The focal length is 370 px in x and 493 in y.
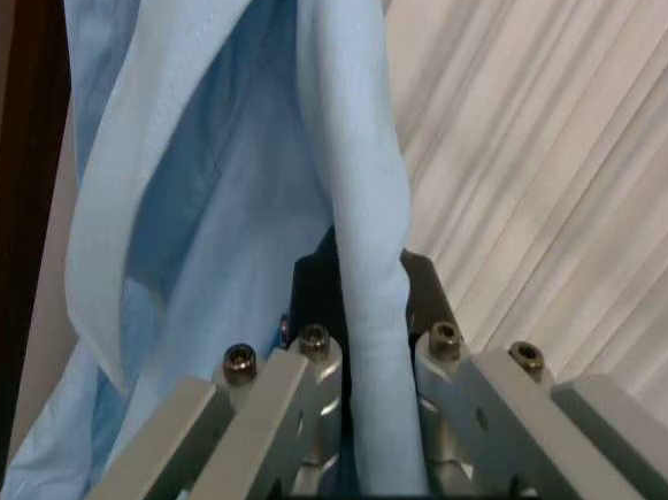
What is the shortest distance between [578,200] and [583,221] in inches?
0.62

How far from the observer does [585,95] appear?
1.152 ft

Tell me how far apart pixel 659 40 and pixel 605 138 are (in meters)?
0.067

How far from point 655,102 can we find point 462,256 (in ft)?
0.627

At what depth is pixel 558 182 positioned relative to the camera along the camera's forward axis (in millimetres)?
370

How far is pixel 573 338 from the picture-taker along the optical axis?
375 mm

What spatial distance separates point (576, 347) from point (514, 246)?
0.094 m

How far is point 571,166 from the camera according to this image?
0.363 metres

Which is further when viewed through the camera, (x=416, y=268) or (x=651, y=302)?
(x=651, y=302)

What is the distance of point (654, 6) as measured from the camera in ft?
1.057

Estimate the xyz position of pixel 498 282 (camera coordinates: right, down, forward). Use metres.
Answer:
(0.176, 0.026, 0.404)

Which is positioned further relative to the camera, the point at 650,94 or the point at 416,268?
the point at 650,94

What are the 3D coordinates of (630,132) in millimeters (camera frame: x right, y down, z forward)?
(266, -79, 341)

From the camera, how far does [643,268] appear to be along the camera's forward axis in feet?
1.145

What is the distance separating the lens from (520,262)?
0.393 metres

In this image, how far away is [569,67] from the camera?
13.92 inches

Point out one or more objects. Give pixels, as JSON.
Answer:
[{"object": "shirt", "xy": [220, 207]}]

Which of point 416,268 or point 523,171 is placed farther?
point 523,171
